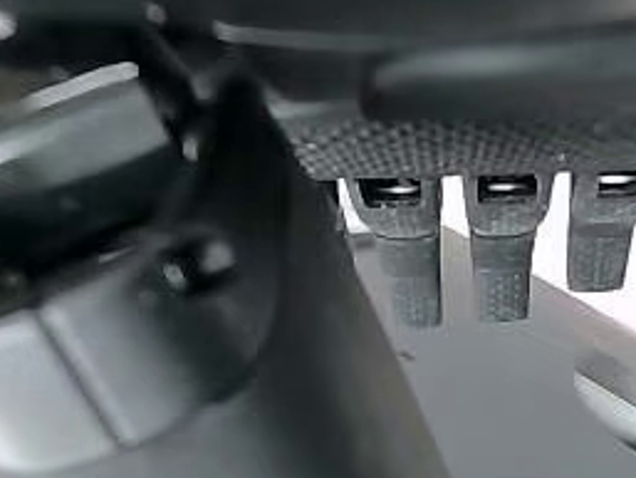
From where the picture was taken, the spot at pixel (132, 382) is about 50 mm away.
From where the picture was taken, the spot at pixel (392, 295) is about 169 mm away.
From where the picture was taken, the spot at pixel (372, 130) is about 75 mm away.
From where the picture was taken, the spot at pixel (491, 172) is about 89 mm away.
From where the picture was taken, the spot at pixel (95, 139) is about 56 mm away.
